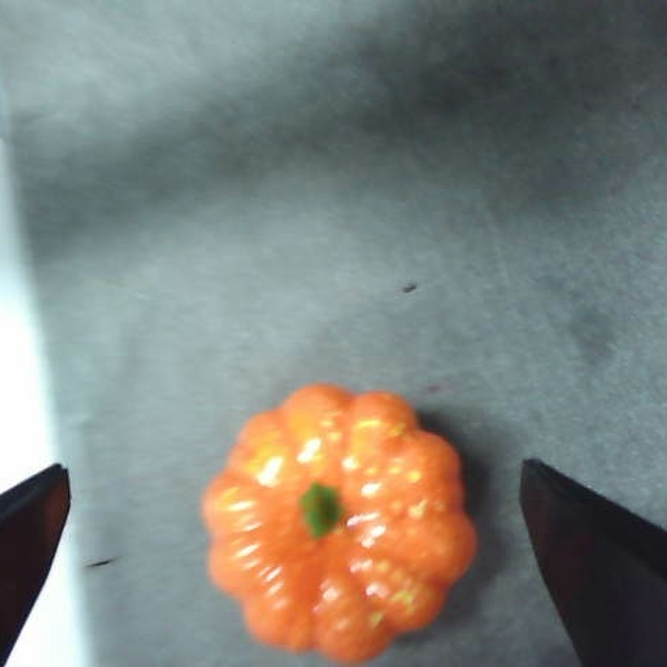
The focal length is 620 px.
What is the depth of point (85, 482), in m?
0.247
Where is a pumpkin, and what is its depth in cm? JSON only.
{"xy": [336, 523], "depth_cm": 18.1}
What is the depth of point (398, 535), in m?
0.175
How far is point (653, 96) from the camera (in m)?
0.258
